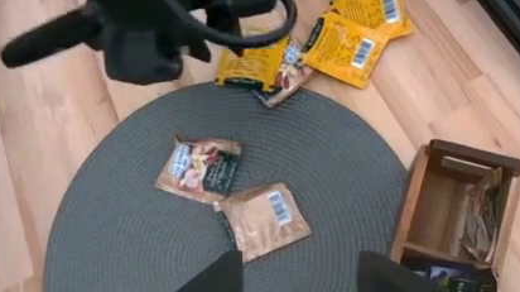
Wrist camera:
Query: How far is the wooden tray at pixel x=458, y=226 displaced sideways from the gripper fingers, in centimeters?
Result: Looks like 15.3 cm right.
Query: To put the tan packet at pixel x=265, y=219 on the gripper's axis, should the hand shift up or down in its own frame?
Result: To aim directly at the tan packet at pixel x=265, y=219, the end effector must shift, in its own frame, down.
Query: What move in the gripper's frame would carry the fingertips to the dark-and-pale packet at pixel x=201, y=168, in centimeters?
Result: Move the gripper 7.4 cm left, 6.0 cm down and 29.4 cm forward.
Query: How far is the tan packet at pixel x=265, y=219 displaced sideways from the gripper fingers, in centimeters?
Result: Looks like 1.1 cm left.
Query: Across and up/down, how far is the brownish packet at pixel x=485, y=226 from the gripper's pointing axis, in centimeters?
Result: In the gripper's frame, pointing the fingers straight at the brownish packet at pixel x=485, y=226 calls for a shift of 15.3 cm right and 7.1 cm down.
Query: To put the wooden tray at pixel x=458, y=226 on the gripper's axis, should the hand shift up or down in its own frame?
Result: For pointing at the wooden tray at pixel x=458, y=226, the required vertical shift in the gripper's frame is down.
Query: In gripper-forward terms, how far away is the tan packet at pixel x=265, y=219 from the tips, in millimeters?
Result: 247 mm from the fingertips.
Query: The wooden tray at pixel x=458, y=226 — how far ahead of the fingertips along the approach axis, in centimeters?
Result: Still 22.0 cm.
